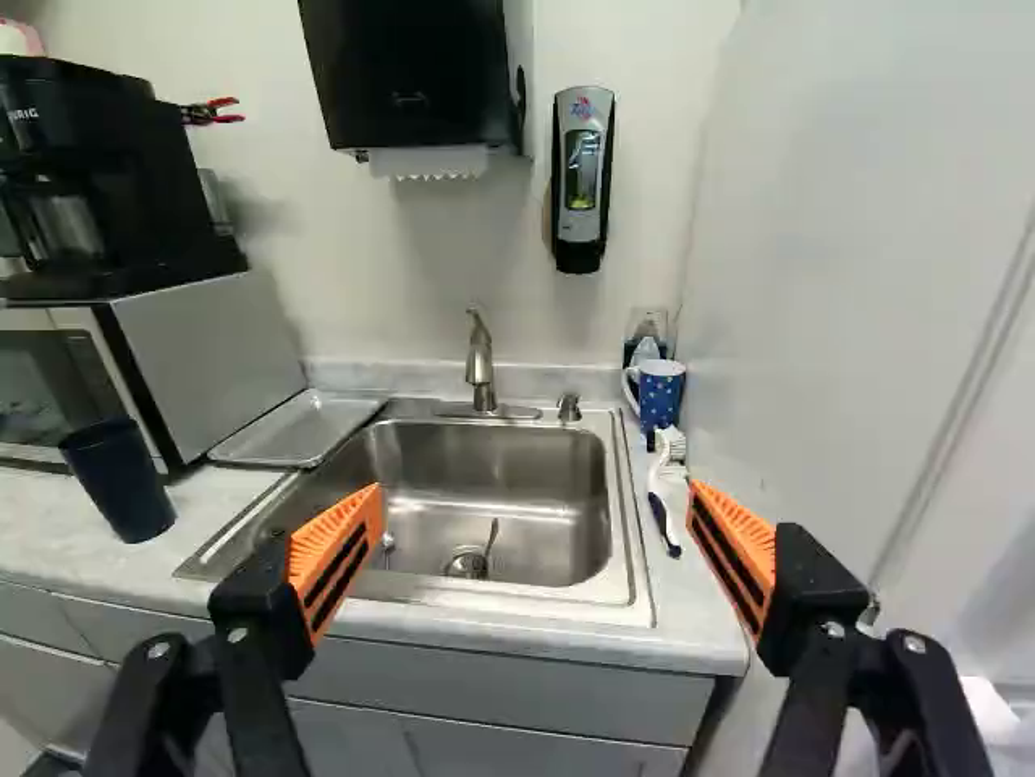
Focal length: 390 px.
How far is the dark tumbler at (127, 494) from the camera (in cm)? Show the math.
Physical size ~ 19.0 cm
Edges: (92, 424), (150, 540)
Size in the image = sqrt((150 - 92)**2 + (540 - 424)**2) = 130 px
Depth = focal length * physical size / size in the image = 390 * 19.0 / 130 = 57.0 cm
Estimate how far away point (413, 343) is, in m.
0.971
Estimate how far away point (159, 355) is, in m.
0.630
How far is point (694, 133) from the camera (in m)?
0.697
